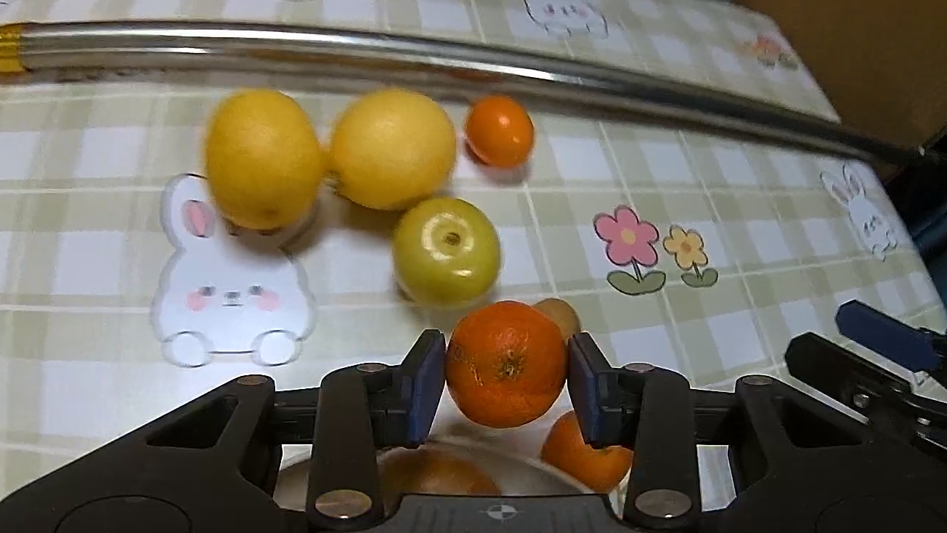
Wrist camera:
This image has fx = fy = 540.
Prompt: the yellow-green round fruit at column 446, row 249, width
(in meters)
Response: approx. 0.043 m

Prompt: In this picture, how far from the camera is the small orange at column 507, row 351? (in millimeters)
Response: approx. 132 mm

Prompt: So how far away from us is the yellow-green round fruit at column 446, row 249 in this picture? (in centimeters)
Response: approx. 20.5 cm

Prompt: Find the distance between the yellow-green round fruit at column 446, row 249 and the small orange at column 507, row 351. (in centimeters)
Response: approx. 7.9 cm

